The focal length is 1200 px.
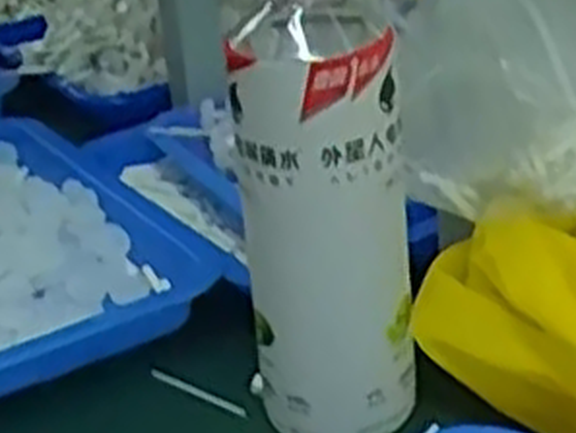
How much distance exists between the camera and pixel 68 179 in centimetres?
77.9

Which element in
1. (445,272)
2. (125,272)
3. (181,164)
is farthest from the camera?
(181,164)

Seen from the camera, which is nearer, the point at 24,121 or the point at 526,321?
the point at 526,321

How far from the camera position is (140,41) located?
3.085 ft

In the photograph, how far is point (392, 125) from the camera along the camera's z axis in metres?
0.468

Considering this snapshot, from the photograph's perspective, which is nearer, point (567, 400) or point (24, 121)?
point (567, 400)

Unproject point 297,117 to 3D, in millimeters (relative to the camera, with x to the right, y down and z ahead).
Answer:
(4, -37, 453)

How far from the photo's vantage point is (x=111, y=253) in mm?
686

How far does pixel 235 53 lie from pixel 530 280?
0.487 feet

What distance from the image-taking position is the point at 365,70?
448 mm

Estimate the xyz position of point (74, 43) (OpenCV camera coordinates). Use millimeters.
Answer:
(-165, -133, 929)

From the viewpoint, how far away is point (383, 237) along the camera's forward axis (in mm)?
487

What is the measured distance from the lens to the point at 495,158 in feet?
1.747

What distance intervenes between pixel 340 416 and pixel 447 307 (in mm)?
73

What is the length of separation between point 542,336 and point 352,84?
0.427ft

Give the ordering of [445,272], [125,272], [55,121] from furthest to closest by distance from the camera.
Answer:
[55,121]
[125,272]
[445,272]

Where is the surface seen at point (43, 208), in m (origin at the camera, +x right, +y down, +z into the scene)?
(-0.150, -0.005, 0.744)

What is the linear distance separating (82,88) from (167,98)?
0.086 m

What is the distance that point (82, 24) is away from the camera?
932 mm

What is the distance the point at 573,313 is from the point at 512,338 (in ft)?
0.162

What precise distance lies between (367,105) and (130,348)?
0.690ft

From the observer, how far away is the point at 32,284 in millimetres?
662

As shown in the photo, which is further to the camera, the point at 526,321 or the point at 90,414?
the point at 90,414
